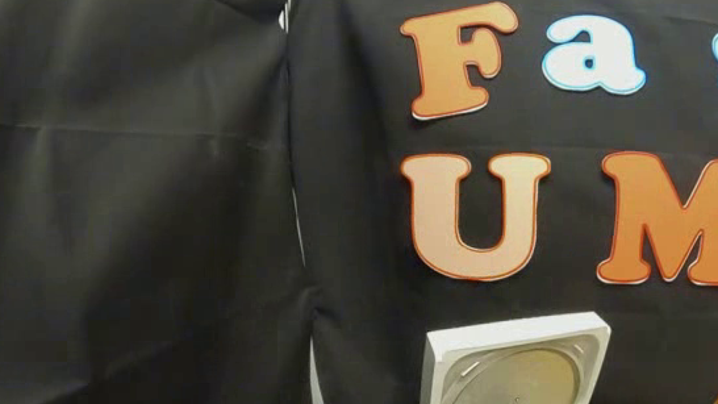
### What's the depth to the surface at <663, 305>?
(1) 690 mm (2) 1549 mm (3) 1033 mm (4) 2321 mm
1

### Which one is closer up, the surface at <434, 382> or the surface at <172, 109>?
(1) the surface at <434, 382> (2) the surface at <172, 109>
1

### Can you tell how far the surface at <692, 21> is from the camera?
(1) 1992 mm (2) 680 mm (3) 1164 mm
2

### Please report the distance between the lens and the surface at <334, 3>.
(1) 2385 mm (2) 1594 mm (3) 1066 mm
3

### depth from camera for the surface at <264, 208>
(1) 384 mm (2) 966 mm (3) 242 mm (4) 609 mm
2

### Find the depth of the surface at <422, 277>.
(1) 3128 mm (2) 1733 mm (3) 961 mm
3

